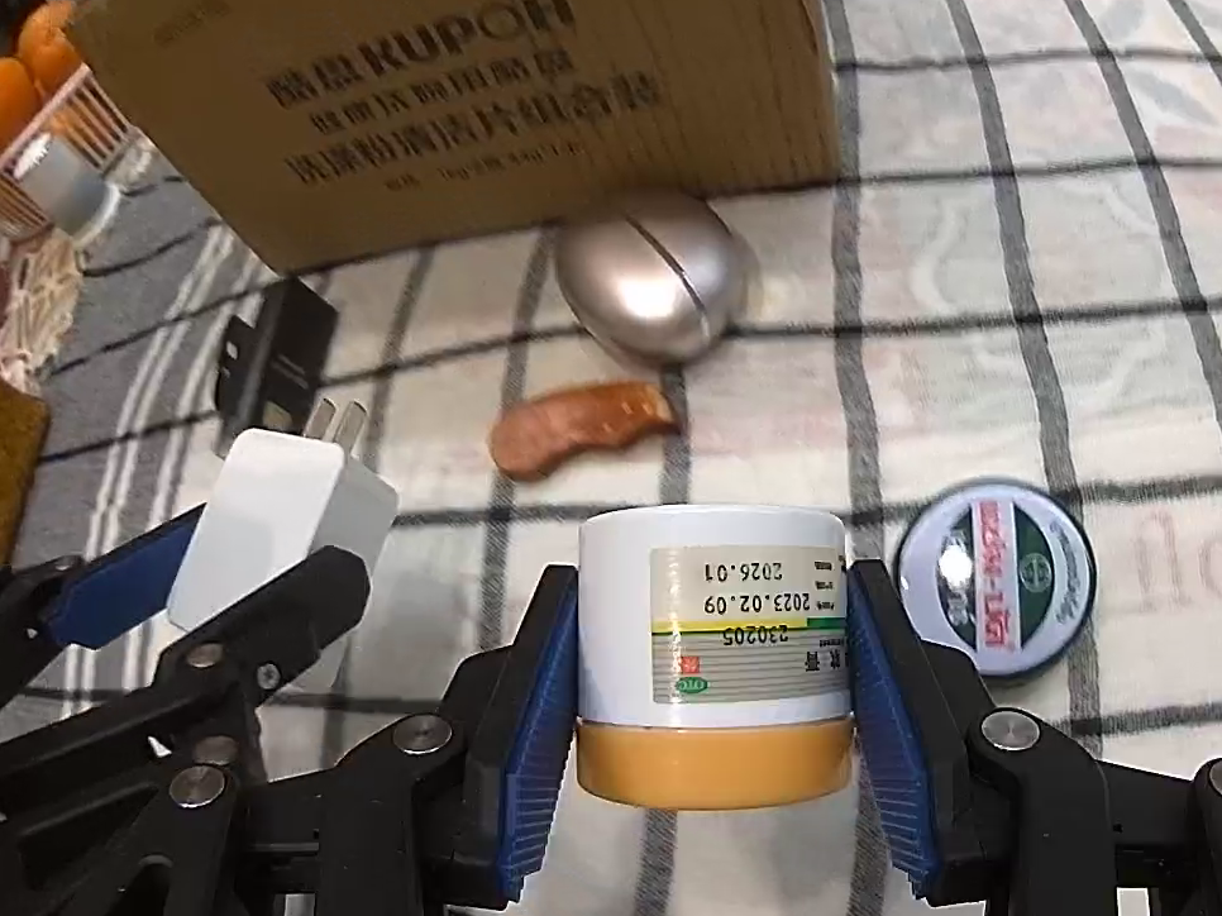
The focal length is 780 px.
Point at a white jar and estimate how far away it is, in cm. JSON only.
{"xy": [715, 681], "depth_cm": 9.1}
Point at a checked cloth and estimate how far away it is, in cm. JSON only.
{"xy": [1207, 223], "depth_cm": 20.9}
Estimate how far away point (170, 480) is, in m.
0.257
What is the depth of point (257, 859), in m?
0.060
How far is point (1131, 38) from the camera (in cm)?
25.5
